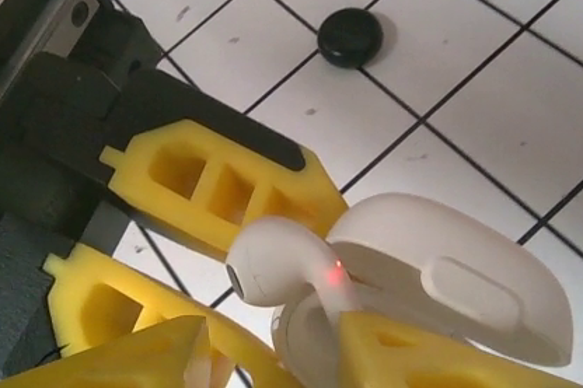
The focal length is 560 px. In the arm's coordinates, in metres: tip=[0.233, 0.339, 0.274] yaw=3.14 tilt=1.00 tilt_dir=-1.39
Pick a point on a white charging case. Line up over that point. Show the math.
White charging case: pixel (450, 286)
Spot straight below the gripper: (283, 348)
Gap right in the picture ≈ 0.030 m
Gap up in the picture ≈ 0.006 m
Picture right, in the arm's axes = (cos(yaw), sin(yaw)) = (cos(3.14), sin(3.14)) = (-1.000, 0.002)
Picture up, in the arm's axes = (-sin(yaw), cos(yaw)) = (-0.002, -1.000)
Move = gap right · picture right + gap up · picture up = 0.030 · (-1.000, 0.002) + 0.006 · (-0.002, -1.000) = (-0.030, -0.006) m
New position = tip + move = (0.233, 0.339) + (-0.030, -0.006) = (0.203, 0.333) m
Distance to move = √((-0.030)² + (-0.006)²) = 0.031 m
Lined up already (within 0.02 m)? 0.031 ≥ 0.02, so no
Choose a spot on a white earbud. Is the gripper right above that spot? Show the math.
White earbud: pixel (273, 266)
Spot straight below the gripper: (283, 348)
Gap right in the picture ≈ 0.002 m
Gap up in the picture ≈ 0.012 m
Picture right, in the arm's axes = (cos(yaw), sin(yaw)) = (cos(3.14), sin(3.14)) = (-1.000, 0.002)
Picture up, in the arm's axes = (-sin(yaw), cos(yaw)) = (-0.002, -1.000)
Move = gap right · picture right + gap up · picture up = 0.002 · (-1.000, 0.002) + 0.012 · (-0.002, -1.000) = (-0.002, -0.012) m
New position = tip + move = (0.233, 0.339) + (-0.002, -0.012) = (0.231, 0.327) m
Distance to move = √((-0.002)² + (-0.012)²) = 0.012 m
Lined up (within 0.02 m)? 0.012 < 0.02, so yes
